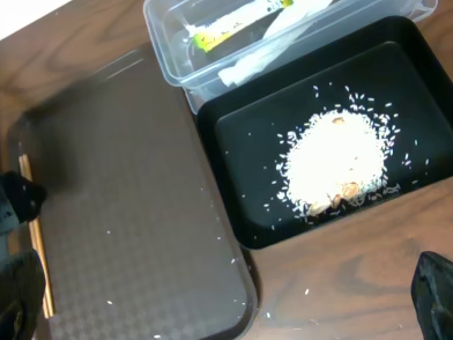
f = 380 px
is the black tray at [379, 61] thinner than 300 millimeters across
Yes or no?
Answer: yes
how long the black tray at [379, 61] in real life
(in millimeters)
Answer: 280 millimeters
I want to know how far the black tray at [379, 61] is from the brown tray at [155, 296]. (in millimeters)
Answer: 393 millimeters
